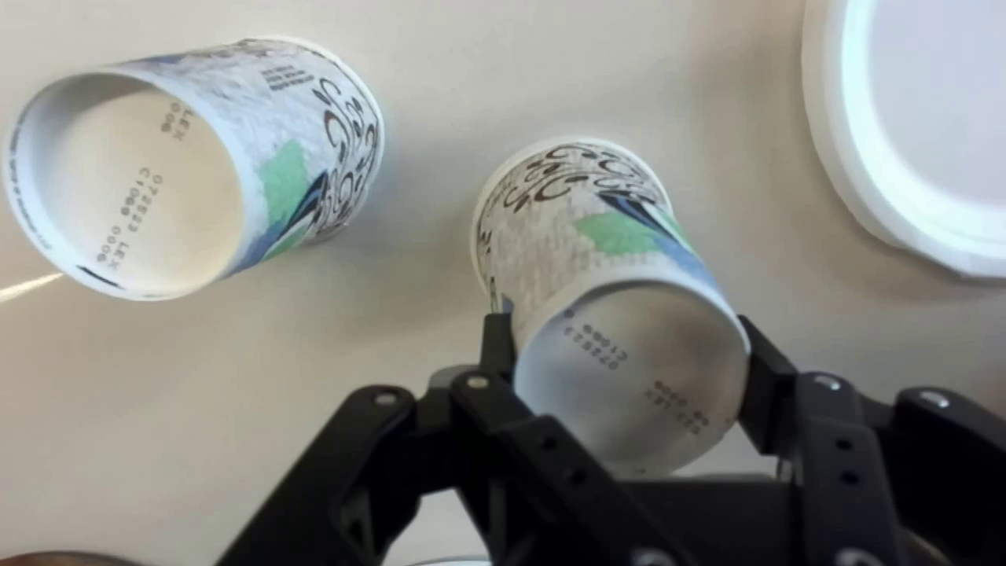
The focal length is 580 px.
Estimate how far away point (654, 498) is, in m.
0.091
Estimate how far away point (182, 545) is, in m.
0.331
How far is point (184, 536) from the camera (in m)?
0.329
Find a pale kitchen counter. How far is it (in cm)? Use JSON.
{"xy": [416, 299], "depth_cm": 28.1}
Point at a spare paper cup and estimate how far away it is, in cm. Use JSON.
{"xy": [196, 173], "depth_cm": 15.2}
